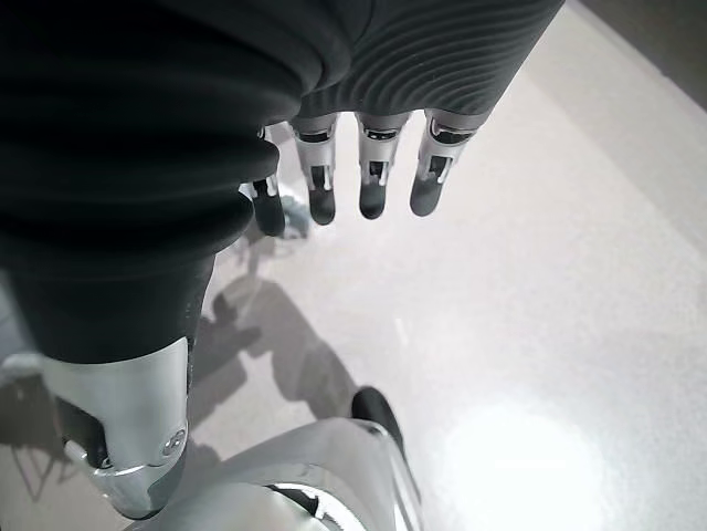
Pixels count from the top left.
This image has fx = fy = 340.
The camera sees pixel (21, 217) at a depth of 5.2 centimeters.
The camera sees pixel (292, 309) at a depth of 66.3 centimeters.
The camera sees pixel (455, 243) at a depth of 62.6 centimeters.
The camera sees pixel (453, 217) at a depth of 63.6 centimeters.
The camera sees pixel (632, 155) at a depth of 59.4 centimeters.
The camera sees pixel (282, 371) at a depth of 64.4 centimeters.
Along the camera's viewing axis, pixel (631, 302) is 55.0 centimeters out.
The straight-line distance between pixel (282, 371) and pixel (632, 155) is 74.4 centimeters.
